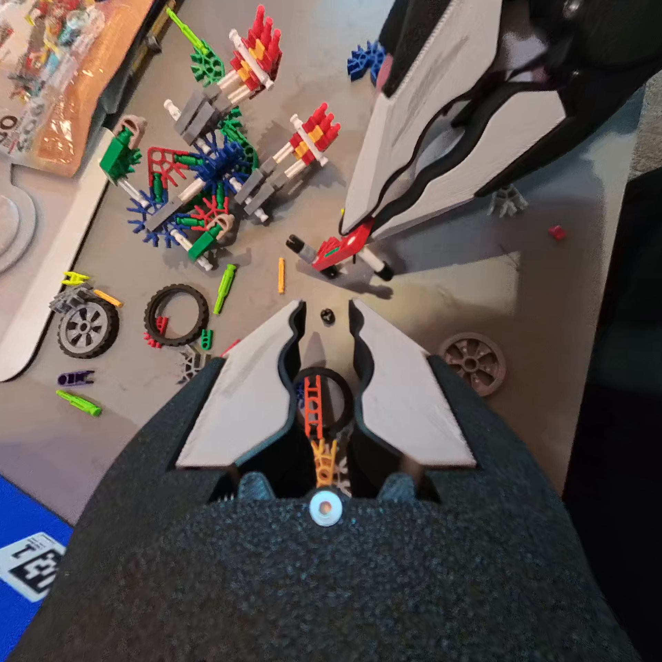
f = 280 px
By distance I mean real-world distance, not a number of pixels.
Kindly provide the distance between point (445, 232) and point (270, 396). No need to be exact. Answer: I get 17 centimeters.
When you look at this photo, can you tell me which of the two, point (58, 150) or point (270, 396), is positioned farther away from the camera that took it? Answer: Probably point (58, 150).
How far off is point (647, 201) from whoever took this picture? No need to be exact. Answer: Around 18 centimeters.
